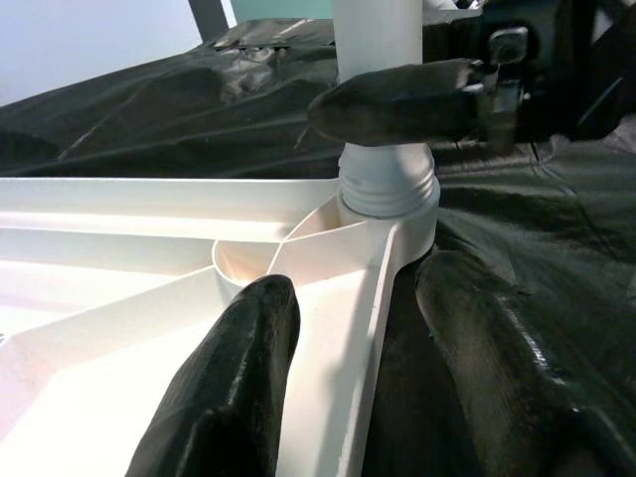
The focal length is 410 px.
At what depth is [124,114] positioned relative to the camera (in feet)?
1.247

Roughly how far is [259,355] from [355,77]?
130 millimetres

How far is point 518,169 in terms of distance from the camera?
0.251 meters

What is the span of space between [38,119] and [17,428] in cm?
33.0

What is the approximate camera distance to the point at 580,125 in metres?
0.147

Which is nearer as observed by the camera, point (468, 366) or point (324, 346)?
point (468, 366)

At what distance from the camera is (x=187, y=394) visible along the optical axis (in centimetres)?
6.0

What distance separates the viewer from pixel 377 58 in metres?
0.157

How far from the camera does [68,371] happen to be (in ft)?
0.599

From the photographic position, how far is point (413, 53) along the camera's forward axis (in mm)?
158

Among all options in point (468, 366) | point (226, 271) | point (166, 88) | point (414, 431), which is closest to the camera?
point (468, 366)

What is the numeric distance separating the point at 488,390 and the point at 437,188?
13.5cm

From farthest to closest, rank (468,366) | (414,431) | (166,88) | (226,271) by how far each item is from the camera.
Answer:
(166,88) → (226,271) → (414,431) → (468,366)

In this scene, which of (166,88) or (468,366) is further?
(166,88)

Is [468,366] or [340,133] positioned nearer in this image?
[468,366]

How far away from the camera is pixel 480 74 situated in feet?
0.437

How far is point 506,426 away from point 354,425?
0.061m

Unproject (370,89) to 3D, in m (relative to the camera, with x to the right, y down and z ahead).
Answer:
(0.019, -0.056, 0.151)

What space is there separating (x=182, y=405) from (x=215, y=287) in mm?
128

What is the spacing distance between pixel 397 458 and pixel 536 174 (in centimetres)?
18.9

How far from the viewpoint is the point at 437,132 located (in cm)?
14.3

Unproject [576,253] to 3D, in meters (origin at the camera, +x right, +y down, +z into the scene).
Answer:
(0.128, 0.007, 0.200)

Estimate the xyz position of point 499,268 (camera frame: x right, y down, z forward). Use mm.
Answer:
(90, 14, 201)
